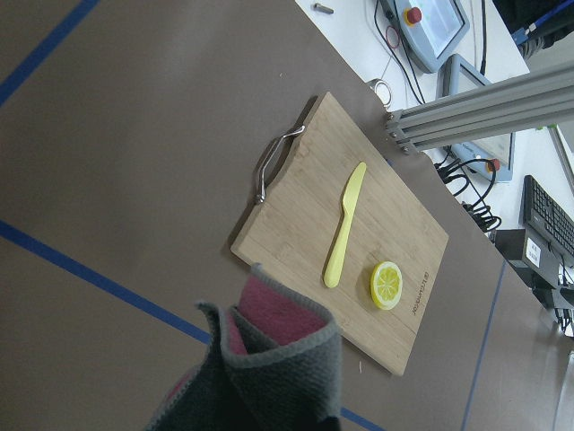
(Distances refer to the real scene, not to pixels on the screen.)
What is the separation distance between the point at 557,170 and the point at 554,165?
0.03 meters

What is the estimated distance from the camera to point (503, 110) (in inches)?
19.44

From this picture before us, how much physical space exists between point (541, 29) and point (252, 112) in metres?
1.31

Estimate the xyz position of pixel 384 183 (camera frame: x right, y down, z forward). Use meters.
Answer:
(0.135, -0.048, 0.582)

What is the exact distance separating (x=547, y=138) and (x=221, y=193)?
123.3 centimetres

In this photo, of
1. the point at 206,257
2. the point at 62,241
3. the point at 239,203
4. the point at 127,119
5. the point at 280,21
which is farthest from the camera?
the point at 280,21

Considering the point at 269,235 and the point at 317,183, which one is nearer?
the point at 269,235

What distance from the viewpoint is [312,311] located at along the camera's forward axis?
0.13m

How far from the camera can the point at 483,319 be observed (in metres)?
0.77

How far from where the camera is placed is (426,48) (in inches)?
32.80

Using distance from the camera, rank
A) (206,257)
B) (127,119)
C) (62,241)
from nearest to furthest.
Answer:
(62,241) < (127,119) < (206,257)

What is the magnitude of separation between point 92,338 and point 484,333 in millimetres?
678

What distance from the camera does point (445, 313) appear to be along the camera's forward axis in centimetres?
68.8

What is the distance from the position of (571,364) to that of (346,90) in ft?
3.14

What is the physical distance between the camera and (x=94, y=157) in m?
0.36

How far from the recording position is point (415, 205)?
2.057 feet

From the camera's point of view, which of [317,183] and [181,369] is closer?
[181,369]

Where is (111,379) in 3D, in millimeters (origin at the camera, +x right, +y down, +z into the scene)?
(-152, 139, 359)

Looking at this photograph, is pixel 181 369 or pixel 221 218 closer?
pixel 181 369

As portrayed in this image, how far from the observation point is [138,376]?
374 millimetres

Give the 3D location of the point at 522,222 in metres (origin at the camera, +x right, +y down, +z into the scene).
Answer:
(0.635, 0.011, 1.126)

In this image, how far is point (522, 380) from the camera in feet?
2.81

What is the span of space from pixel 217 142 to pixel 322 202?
0.15 metres
